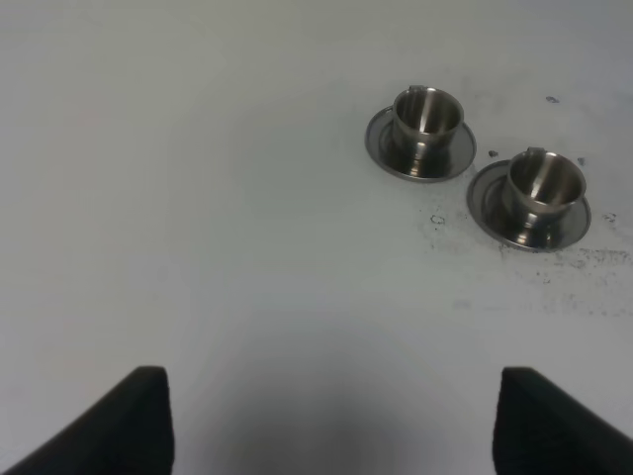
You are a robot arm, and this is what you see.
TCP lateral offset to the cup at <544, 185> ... Right 0.171 metres.
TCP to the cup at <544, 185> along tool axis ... 0.345 metres.
